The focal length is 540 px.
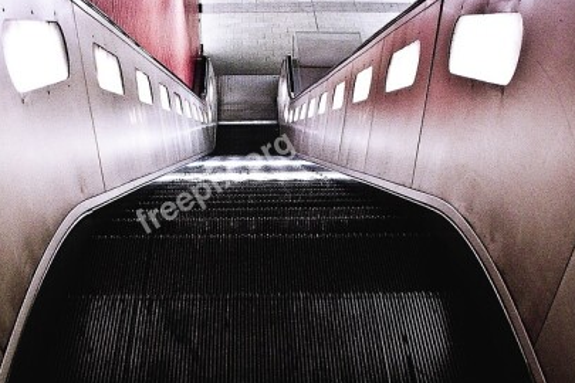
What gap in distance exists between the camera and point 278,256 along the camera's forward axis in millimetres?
2252

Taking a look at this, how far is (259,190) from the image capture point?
4.34m

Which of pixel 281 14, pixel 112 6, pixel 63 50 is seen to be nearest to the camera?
pixel 63 50

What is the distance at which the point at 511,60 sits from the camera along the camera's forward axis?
220cm

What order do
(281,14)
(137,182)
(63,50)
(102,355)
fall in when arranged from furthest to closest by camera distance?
1. (281,14)
2. (137,182)
3. (63,50)
4. (102,355)

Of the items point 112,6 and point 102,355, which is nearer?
point 102,355

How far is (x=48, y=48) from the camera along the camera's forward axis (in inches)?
101

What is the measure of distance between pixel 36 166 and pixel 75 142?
0.60 metres

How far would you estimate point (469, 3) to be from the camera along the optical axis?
271 centimetres

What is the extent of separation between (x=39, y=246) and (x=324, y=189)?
2.78m

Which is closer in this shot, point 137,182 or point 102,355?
point 102,355

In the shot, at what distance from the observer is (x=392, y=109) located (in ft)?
13.6

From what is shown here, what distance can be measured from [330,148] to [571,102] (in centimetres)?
576

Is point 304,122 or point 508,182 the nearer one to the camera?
point 508,182

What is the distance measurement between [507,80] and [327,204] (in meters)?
1.43

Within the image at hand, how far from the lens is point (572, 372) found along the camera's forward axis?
1525 mm

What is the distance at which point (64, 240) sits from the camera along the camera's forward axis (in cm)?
229

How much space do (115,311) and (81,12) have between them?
193 cm

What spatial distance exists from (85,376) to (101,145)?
6.33 ft

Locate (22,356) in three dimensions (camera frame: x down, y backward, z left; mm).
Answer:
(541, -1653, 869)

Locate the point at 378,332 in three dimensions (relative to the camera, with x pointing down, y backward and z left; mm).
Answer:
(496, -1859, -309)

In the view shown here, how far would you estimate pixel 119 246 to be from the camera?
90.7 inches

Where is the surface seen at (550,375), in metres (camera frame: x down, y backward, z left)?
(0.55, -1.63, -0.78)
